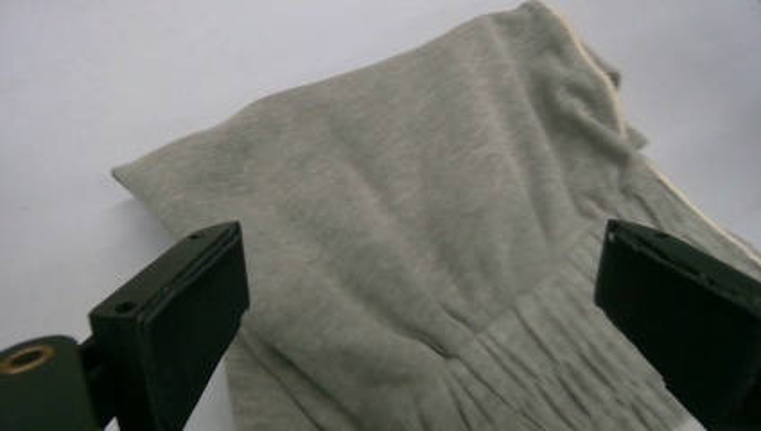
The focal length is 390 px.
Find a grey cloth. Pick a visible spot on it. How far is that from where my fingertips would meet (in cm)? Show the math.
Where the fingertips would meet: pixel (414, 241), depth ~ 11.4 cm
Grey cloth: pixel (424, 178), depth ~ 16.7 cm
Ahead = object depth - fingertip depth = 16.7 - 11.4 = 5.3 cm
Right of the fingertips ~ 0.9 cm
Down from the fingertips ~ -2.3 cm
Distance = sqrt(ahead**2 + right**2 + down**2) = sqrt(5.3**2 + 0.9**2 + (-2.3)**2) = 5.8 cm
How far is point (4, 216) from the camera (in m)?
0.155
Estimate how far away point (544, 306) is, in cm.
13.5
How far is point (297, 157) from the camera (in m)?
0.173
